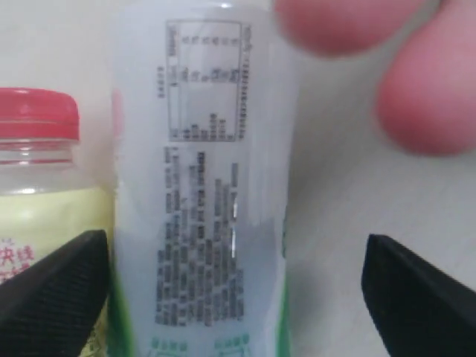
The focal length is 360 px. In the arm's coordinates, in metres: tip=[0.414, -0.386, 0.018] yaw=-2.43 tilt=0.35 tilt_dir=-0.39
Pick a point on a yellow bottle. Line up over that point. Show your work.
Yellow bottle: at (50, 202)
Spot straight below the gripper: (241, 259)
Gap right in the image ~ -0.063 m
Gap up in the image ~ 0.017 m
Image right, in the arm's axes = (cos(yaw), sin(yaw)) = (cos(-2.43), sin(-2.43)) = (-0.757, -0.653)
Image up, in the arm's axes = (-sin(yaw), cos(yaw)) = (0.653, -0.757)
Move = gap right * image right + gap up * image up = -0.063 * (-0.757, -0.653) + 0.017 * (0.653, -0.757) = (0.059, 0.028) m
Goal = tip + move = (0.414, -0.386) + (0.059, 0.028) = (0.473, -0.358) m
Distance to move = sqrt(0.059**2 + 0.028**2) = 0.065 m
Lined up to begin with (within 0.02 m)? 0.065 >= 0.02, so no
